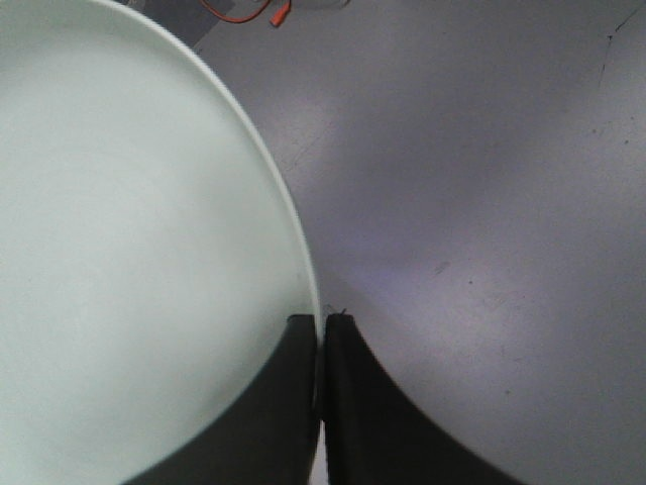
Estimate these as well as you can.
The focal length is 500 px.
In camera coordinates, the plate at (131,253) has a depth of 16cm.
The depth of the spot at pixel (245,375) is 15cm.
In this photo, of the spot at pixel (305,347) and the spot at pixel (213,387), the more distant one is the spot at pixel (213,387).
